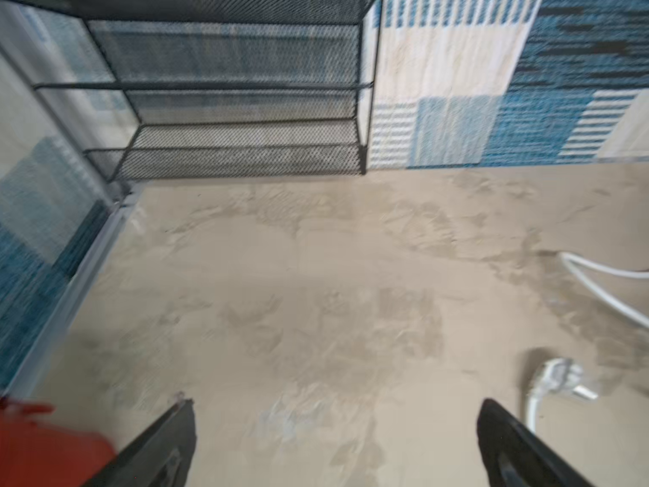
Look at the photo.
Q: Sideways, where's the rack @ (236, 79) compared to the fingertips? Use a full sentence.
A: To line the gripper up with the rack @ (236, 79), it needs to move 0.127 meters to the left.
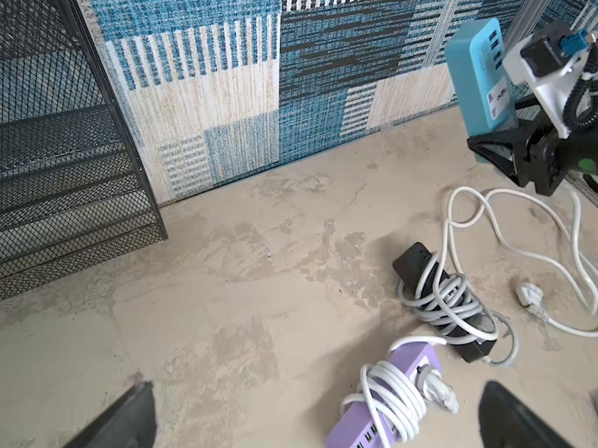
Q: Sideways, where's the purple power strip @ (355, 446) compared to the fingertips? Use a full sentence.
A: To line the gripper up with the purple power strip @ (355, 446), it needs to move 0.037 meters to the right.
